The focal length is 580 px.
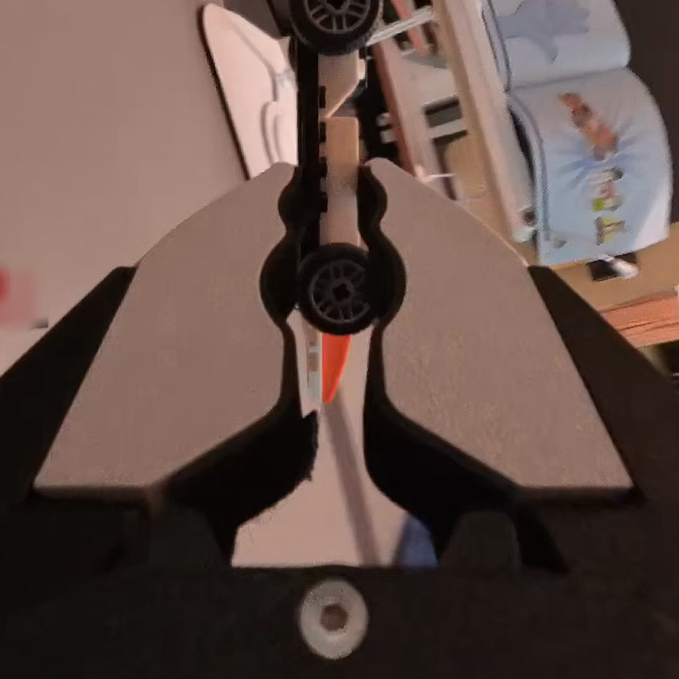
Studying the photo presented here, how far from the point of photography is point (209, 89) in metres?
0.348

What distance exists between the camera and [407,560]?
0.527 metres

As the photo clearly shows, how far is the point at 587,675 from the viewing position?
0.177ft

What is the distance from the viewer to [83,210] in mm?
223

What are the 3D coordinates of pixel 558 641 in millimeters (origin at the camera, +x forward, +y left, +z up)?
(55, -18, -23)

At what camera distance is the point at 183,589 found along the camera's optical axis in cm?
5.8

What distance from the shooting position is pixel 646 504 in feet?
0.224

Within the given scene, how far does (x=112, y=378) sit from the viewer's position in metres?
0.078

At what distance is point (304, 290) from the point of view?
0.397 feet

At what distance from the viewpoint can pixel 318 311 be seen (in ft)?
0.406
